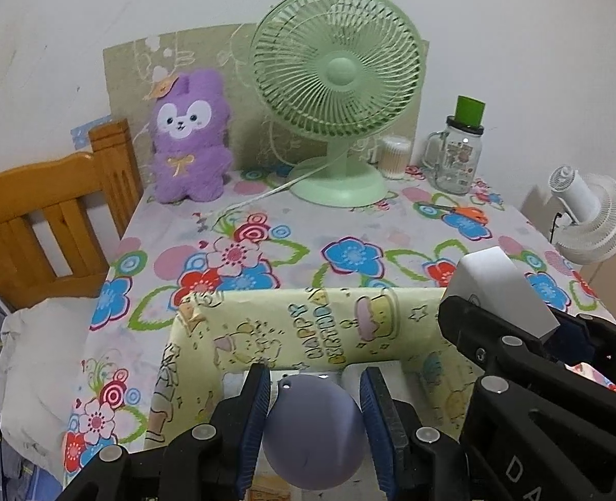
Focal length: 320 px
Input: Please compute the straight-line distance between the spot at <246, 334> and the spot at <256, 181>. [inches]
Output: 15.3 in
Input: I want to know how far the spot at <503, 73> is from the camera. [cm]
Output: 54.0 cm
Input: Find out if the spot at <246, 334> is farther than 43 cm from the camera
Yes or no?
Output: no
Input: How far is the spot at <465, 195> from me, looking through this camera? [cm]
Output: 55.6 cm
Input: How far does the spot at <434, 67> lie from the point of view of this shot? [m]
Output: 0.529 m
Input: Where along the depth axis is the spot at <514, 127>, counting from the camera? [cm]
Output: 63.3 cm
